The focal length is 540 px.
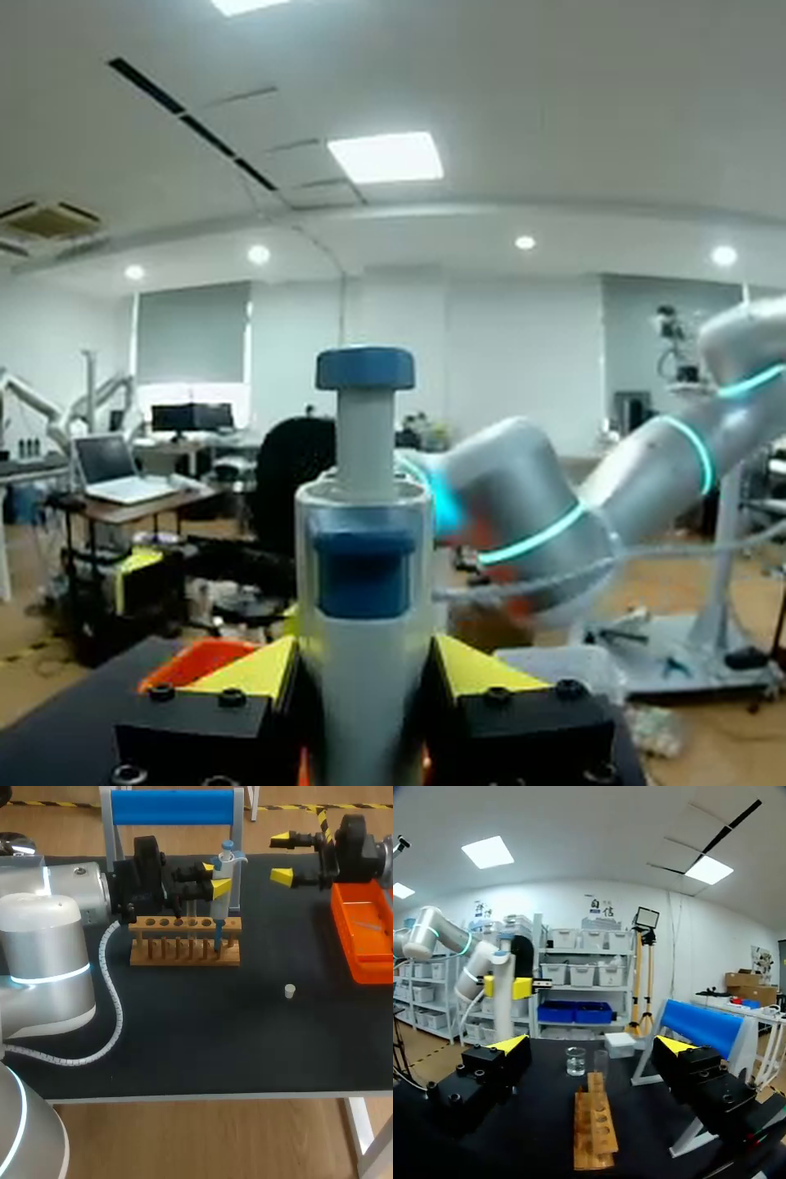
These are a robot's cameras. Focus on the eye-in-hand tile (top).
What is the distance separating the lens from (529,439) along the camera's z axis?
16.90 inches

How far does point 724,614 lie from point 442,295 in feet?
13.262

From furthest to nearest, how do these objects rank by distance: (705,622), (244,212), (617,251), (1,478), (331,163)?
1. (617,251)
2. (244,212)
3. (331,163)
4. (1,478)
5. (705,622)

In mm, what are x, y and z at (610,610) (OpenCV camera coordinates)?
(1283, 1233, 2777)

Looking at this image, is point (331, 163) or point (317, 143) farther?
point (331, 163)

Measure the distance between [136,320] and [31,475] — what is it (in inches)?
151.04

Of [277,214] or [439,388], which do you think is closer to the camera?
[277,214]

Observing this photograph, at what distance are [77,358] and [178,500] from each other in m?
4.224

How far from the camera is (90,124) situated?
2262 millimetres

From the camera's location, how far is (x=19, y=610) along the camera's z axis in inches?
88.11

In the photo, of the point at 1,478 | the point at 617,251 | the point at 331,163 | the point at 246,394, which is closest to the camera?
the point at 1,478

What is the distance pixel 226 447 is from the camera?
527.4cm

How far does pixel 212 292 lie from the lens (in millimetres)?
5874

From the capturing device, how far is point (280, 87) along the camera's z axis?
7.242 ft

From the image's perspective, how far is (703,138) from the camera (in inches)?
93.10

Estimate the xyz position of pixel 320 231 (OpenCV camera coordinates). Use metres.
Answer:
(-0.565, -1.303, 4.180)

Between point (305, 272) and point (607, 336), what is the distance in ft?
10.278

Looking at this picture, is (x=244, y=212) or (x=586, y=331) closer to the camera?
(x=244, y=212)

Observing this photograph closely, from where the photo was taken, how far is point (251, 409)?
5.758 metres

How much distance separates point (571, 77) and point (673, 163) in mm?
1126

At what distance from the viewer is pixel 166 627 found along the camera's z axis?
2.294 m

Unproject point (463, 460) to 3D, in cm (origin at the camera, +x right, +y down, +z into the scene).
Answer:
(5.7, 5.5, 43.6)

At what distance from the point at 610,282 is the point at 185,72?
4.434m
